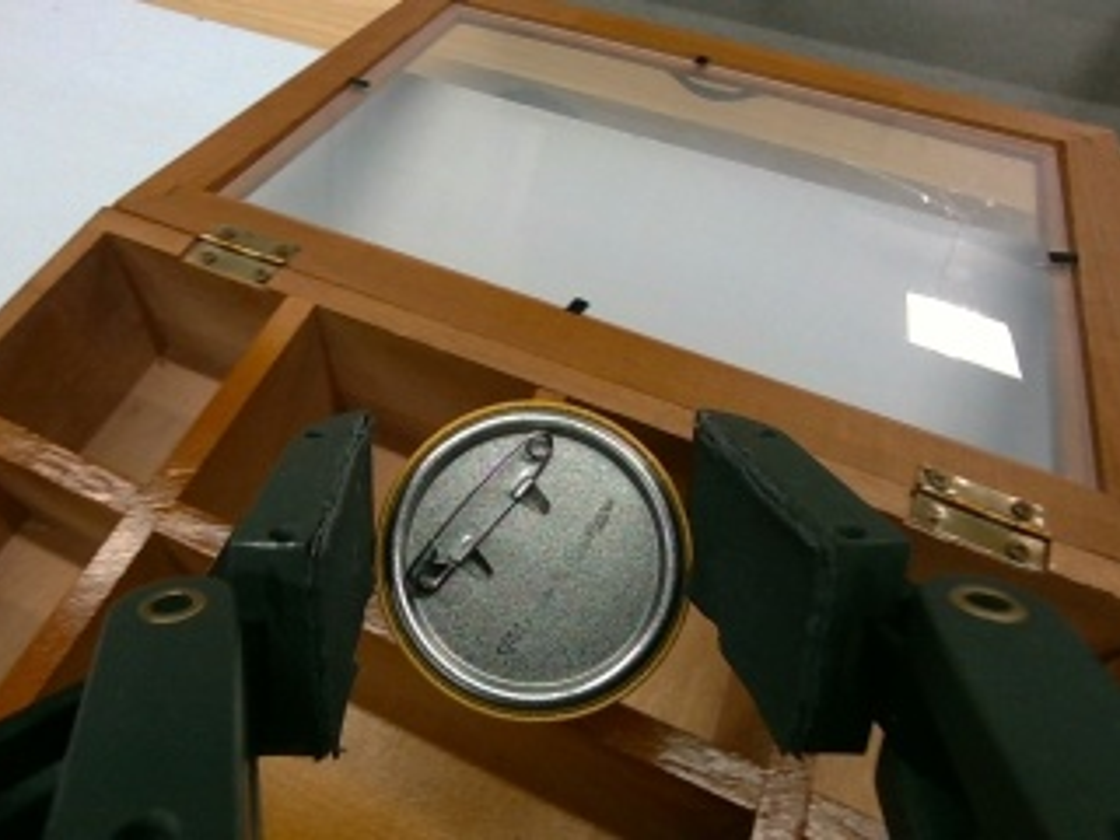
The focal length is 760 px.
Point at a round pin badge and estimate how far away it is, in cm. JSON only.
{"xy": [533, 561], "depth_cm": 8.7}
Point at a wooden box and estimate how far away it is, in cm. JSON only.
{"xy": [54, 484], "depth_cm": 15.8}
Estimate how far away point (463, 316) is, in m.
0.180
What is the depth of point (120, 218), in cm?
19.9
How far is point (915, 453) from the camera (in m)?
0.160
